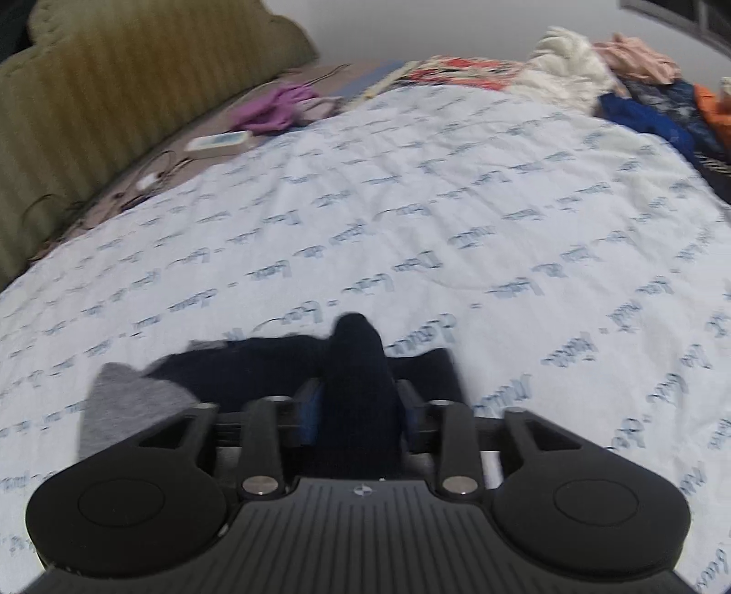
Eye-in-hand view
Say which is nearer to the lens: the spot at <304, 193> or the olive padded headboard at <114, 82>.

The spot at <304, 193> sits closer.

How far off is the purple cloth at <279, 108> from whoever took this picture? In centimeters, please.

Roughly 69.6 cm.

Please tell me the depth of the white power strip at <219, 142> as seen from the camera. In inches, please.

The camera is 26.1 in from the white power strip at <219, 142>.

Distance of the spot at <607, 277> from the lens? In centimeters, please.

That's 22.3 cm.

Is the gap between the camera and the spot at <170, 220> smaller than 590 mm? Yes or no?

yes

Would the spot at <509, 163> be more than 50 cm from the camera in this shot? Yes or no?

no

